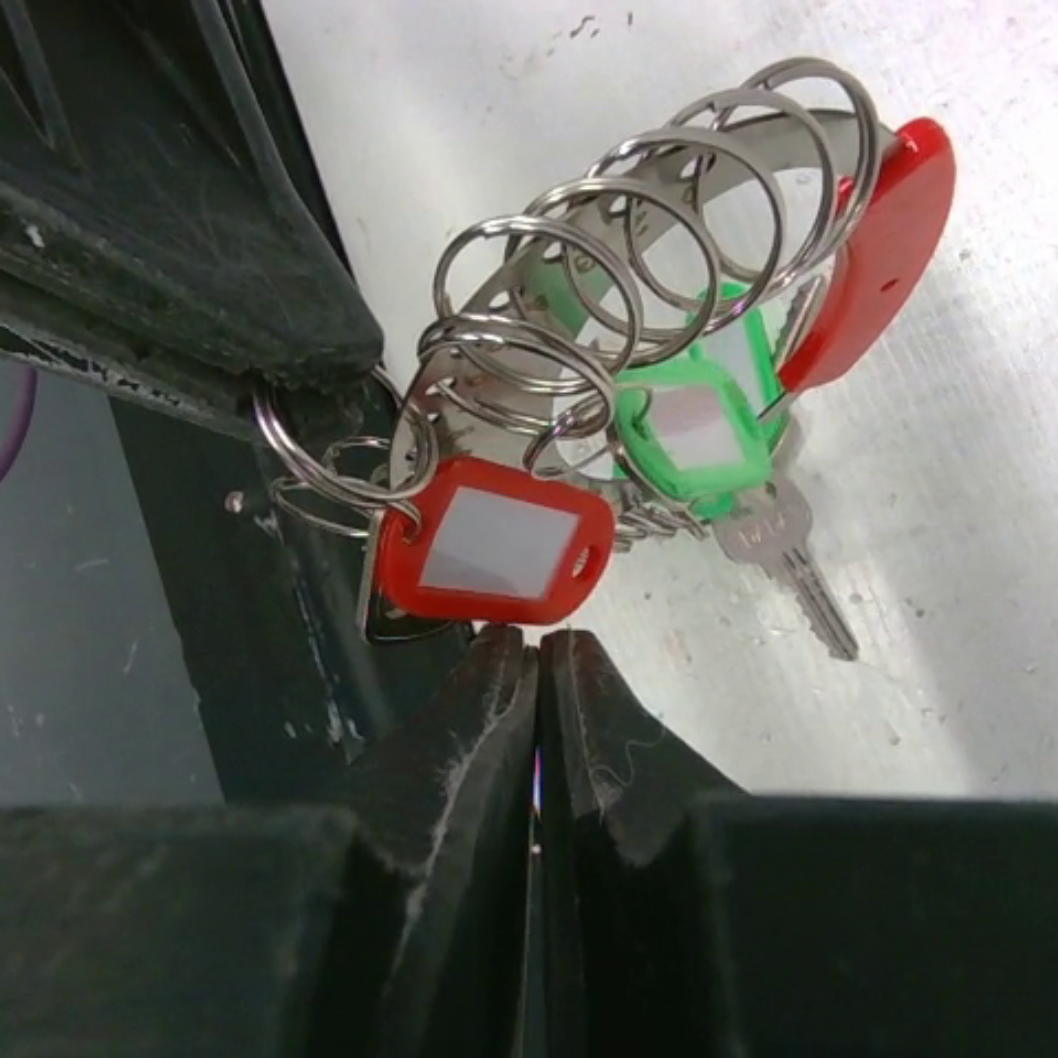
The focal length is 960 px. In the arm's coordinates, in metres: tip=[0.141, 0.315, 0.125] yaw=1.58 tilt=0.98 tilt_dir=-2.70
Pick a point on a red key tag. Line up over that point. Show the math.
Red key tag: at (501, 560)
Spot straight below the gripper: (787, 590)
Gap right in the picture ≈ 0.008 m (measured parallel to the ground, though from here the point appears left of the landing spot)
Gap up in the picture ≈ 0.014 m
Picture right, in the arm's axes = (cos(yaw), sin(yaw)) = (cos(1.58), sin(1.58)) = (-0.009, 1.000)
Picture up, in the arm's axes = (-sin(yaw), cos(yaw)) = (-1.000, -0.009)
Move = gap right · picture right + gap up · picture up = 0.008 · (-0.009, 1.000) + 0.014 · (-1.000, -0.009) = (-0.014, 0.008) m
Target = tip + move = (0.141, 0.315) + (-0.014, 0.008) = (0.127, 0.323) m
Length of the move = √((-0.014)² + 0.008²) = 0.016 m
Lined up before the move (within 0.02 m)? 0.016 < 0.02, so yes
